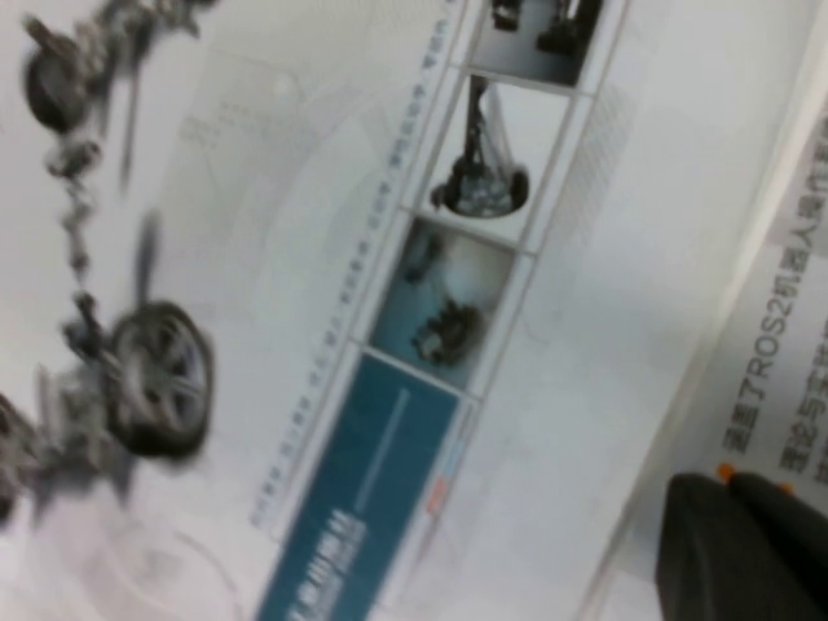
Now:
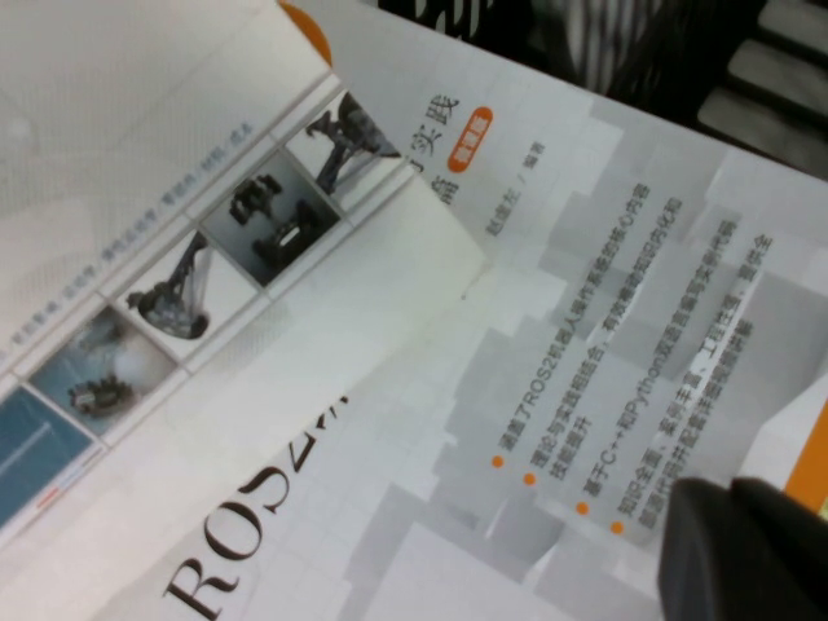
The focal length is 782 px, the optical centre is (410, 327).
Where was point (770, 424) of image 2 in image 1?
out of view
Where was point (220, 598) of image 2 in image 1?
out of view
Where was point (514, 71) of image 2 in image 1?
out of view
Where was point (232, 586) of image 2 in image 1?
out of view
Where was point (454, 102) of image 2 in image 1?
out of view
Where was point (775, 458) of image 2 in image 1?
out of view
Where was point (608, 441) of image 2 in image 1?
out of view
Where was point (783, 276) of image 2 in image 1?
out of view
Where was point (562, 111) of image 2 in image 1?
out of view
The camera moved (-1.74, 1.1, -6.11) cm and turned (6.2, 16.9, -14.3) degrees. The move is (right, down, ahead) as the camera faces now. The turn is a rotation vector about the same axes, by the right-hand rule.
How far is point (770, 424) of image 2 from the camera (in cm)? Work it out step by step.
Same point in image 1: out of view, so can't triangulate
Depth ≈ 17.5 cm
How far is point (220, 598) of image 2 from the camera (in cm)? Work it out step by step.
Same point in image 1: out of view, so can't triangulate
Depth ≈ 19.6 cm
